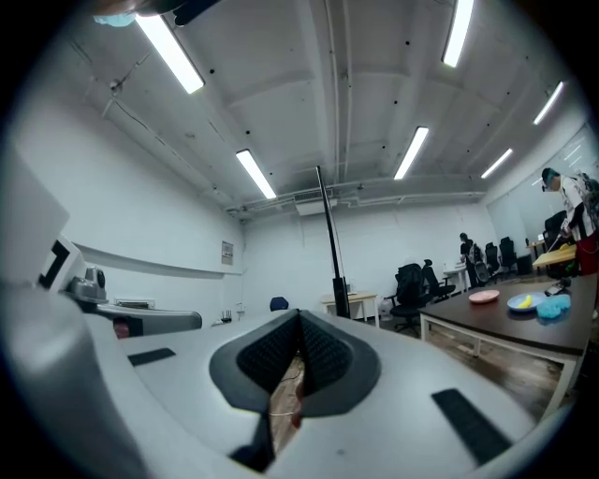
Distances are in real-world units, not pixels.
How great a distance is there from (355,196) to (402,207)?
5.063 feet

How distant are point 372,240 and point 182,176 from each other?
14.263ft

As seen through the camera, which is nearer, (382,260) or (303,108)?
(303,108)

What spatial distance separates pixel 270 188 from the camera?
94.62 inches

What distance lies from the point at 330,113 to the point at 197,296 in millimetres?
3780

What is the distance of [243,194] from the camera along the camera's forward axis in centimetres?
320.6

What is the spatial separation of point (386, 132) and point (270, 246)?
3732 millimetres

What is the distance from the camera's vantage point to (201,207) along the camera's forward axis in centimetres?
255.5

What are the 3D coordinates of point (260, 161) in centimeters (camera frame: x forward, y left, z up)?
(248.9, 78.0, 150.6)

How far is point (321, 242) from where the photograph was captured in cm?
352.3

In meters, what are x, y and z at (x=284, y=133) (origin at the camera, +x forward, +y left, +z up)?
(2.006, 0.277, 1.744)

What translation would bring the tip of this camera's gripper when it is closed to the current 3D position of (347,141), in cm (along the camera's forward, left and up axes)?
(198.6, -81.7, 173.2)

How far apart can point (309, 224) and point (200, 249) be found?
2.599 m

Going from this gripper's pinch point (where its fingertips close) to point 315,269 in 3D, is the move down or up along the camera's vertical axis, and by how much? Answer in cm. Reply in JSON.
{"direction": "down", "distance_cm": 70.7}

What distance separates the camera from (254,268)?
364.4 centimetres

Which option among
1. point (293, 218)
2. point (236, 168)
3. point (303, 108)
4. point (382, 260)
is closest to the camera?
point (303, 108)

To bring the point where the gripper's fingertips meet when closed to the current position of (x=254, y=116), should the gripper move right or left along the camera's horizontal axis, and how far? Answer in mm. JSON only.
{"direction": "left", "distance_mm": 685}

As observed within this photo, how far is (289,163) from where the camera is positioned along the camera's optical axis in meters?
2.652

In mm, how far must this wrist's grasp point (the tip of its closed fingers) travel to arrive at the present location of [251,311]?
3919

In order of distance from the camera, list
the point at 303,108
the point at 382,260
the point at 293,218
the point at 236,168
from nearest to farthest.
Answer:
the point at 303,108 → the point at 236,168 → the point at 382,260 → the point at 293,218

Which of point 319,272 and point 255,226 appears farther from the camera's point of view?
point 255,226

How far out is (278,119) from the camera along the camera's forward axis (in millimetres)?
1760

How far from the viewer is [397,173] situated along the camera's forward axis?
210.6 centimetres

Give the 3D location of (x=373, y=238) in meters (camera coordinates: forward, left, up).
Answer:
(3.271, -1.812, 0.016)

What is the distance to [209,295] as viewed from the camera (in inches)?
97.20

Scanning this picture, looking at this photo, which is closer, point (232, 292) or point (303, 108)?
point (303, 108)

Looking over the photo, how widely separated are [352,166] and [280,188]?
1810 millimetres
